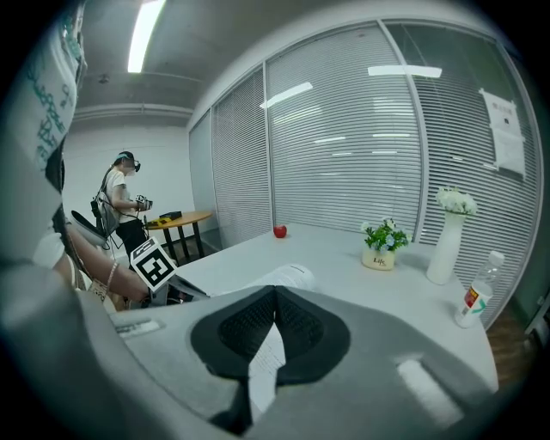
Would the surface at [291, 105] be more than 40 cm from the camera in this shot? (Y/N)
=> Y
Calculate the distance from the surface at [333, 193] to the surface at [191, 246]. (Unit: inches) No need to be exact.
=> About 109 in.
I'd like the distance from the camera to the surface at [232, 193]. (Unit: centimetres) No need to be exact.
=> Roughly 160 cm.
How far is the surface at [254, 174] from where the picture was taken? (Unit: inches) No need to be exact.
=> 51 in or so.
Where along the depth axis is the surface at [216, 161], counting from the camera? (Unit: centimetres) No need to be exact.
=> About 171 cm.
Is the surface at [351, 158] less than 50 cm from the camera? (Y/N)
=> N
